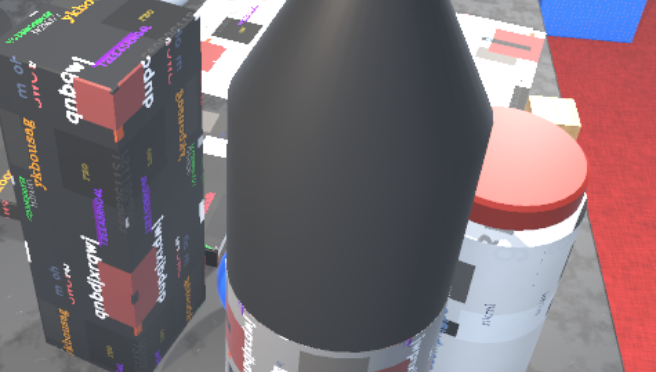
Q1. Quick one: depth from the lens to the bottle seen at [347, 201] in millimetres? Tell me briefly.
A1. The bottle seen at [347, 201] sits about 260 millimeters away.

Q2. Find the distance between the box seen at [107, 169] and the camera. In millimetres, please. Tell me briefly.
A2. It's 370 millimeters away.

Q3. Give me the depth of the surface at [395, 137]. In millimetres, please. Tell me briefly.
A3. Its depth is about 254 millimeters.

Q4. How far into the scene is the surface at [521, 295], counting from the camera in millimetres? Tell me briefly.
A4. Its depth is about 413 millimeters.

